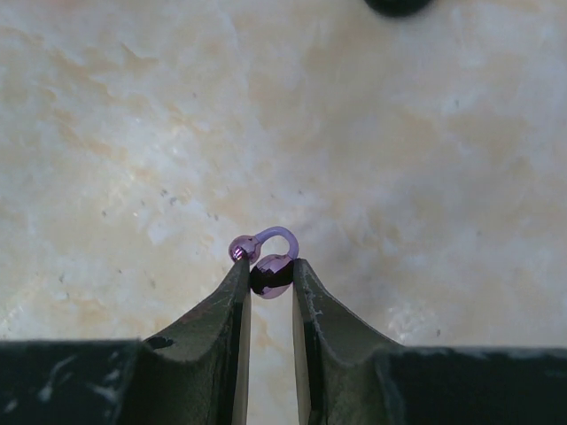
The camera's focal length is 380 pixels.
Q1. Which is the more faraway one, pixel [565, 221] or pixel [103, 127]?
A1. pixel [103, 127]

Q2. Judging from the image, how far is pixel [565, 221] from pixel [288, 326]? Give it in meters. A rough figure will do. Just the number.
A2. 0.15

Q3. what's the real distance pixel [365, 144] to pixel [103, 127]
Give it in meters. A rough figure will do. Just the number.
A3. 0.15

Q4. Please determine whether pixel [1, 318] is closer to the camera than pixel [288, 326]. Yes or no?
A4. no

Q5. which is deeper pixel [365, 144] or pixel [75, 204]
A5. pixel [75, 204]

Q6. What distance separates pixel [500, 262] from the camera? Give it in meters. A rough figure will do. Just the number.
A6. 0.19

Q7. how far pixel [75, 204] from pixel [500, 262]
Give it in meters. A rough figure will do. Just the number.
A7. 0.24

